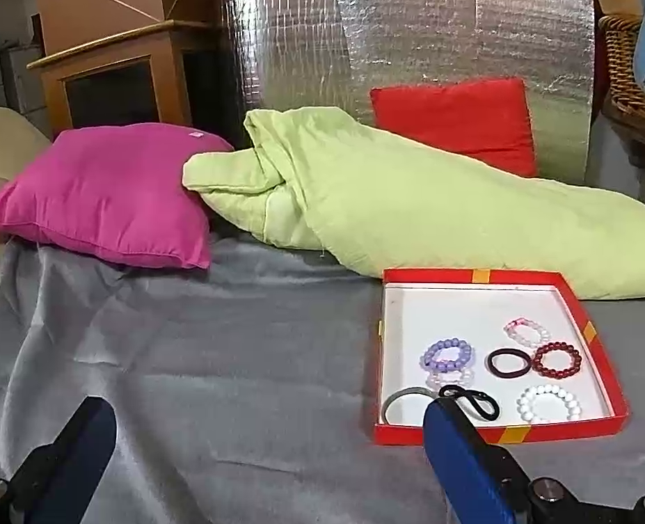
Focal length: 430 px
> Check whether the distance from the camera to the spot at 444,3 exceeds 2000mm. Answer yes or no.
No
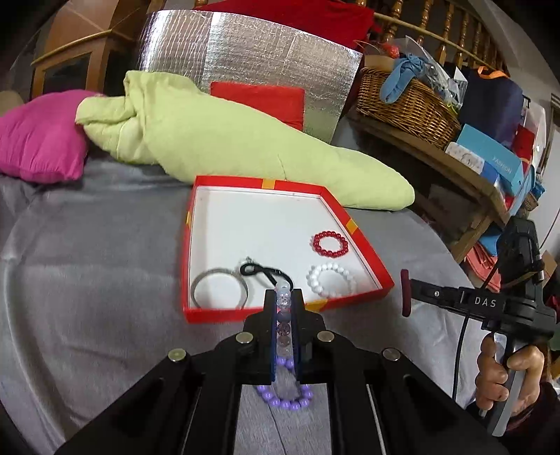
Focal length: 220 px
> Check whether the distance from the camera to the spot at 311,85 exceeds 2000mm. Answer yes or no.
No
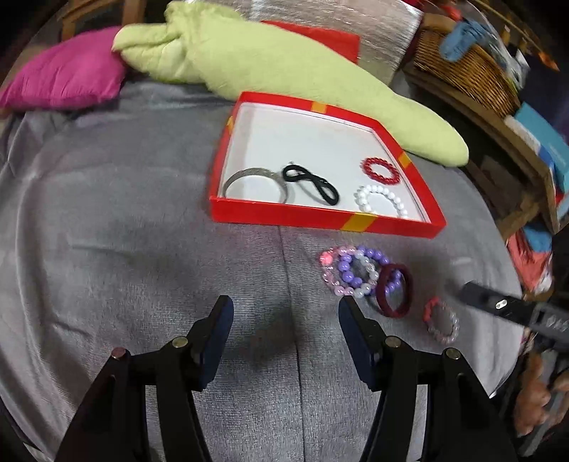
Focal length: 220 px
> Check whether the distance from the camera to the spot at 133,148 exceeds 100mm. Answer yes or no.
Yes
